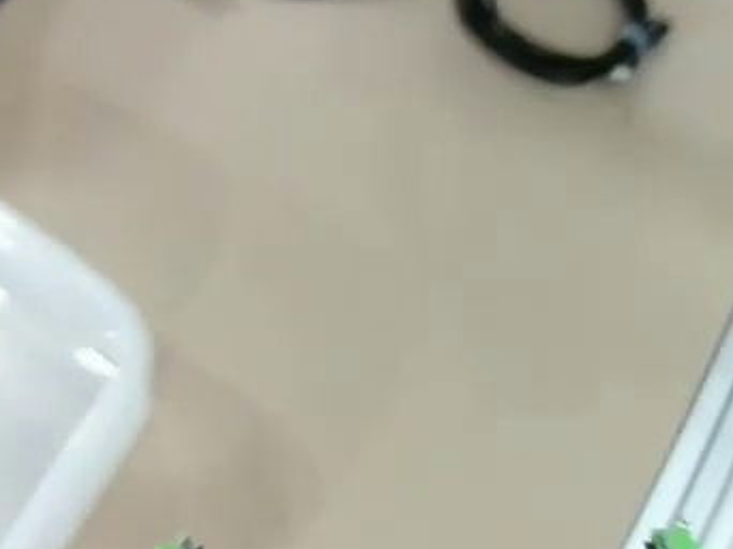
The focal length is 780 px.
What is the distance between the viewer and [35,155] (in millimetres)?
507

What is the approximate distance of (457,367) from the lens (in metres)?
0.462

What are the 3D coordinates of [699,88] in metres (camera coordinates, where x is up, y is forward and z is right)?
(0.149, 0.556, 0.255)

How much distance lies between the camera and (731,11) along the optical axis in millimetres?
593

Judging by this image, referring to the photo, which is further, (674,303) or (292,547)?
(674,303)

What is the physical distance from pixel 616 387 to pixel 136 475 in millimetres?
295

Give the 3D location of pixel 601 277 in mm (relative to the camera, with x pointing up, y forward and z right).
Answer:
(0, 489, 152)

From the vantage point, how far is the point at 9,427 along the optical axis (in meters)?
0.429

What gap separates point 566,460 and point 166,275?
0.270m

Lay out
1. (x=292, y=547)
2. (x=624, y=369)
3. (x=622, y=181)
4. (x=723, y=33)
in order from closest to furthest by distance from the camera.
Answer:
(x=292, y=547)
(x=624, y=369)
(x=622, y=181)
(x=723, y=33)

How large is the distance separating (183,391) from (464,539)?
0.185 meters

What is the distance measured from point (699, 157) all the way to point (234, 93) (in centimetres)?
33.6

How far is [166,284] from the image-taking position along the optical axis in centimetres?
47.4

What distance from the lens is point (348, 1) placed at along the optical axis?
56.7cm

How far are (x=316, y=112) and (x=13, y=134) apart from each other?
21.7 cm

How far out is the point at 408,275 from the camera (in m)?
0.483

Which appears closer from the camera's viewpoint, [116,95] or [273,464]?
[273,464]

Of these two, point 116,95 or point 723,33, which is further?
point 723,33

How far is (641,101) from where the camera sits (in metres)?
0.546

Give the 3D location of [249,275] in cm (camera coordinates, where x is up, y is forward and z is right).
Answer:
(0.0, 47.9, -7.2)

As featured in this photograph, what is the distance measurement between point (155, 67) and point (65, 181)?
10.5 cm

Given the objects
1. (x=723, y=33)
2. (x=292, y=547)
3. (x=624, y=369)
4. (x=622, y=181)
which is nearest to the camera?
(x=292, y=547)

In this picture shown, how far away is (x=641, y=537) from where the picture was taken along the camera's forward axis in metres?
0.567
